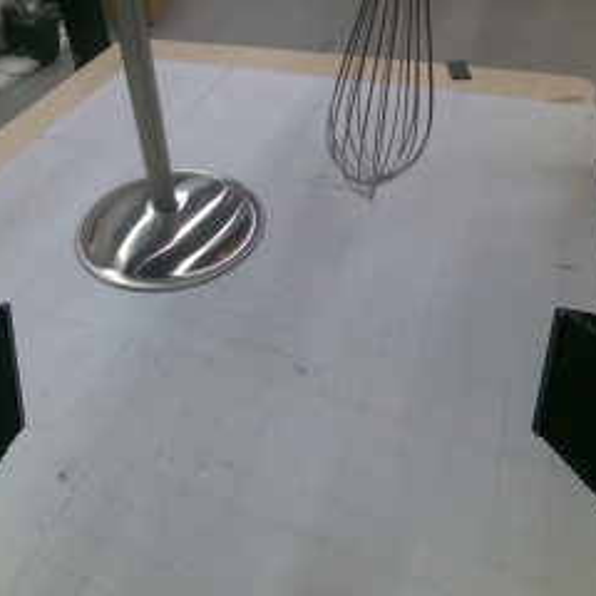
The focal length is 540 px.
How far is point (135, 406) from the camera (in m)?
0.316
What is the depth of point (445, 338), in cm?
32.9
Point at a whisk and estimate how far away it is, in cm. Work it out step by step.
Position in the image: (378, 122)
Opposite edges: (335, 92), (433, 102)
Size in the image = √((433 - 335)² + (102 - 92)²) = 99 px
Physical size ≈ 9.8 cm
Depth = focal length × physical size / size in the image = 540 × 9.8 / 99 = 53.5 cm
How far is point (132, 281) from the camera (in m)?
0.383
